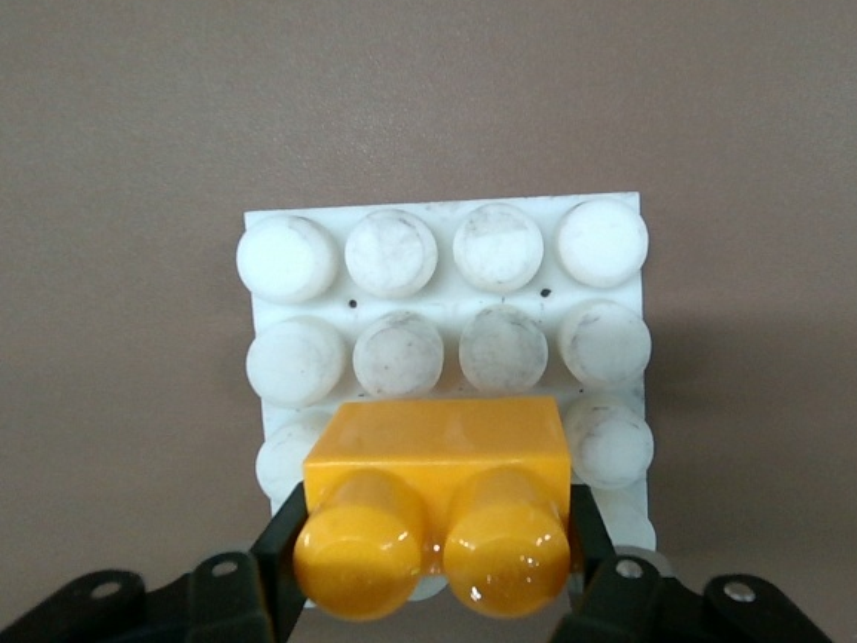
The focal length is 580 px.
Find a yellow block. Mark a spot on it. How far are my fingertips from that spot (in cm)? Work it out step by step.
Where the fingertips would meet: pixel (443, 510), depth ≈ 16.4 cm
Yellow block: pixel (453, 487), depth ≈ 13.3 cm
Ahead = object depth - fingertip depth = 13.3 - 16.4 = -3.1 cm
Right of the fingertips ≈ 0.4 cm
Down from the fingertips ≈ -1.7 cm
Distance = sqrt(ahead^2 + right^2 + down^2) = sqrt((-3.1)^2 + 0.4^2 + (-1.7)^2) = 3.6 cm
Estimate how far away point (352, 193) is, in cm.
19.0
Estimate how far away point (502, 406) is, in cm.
16.1
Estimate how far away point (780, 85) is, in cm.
19.0
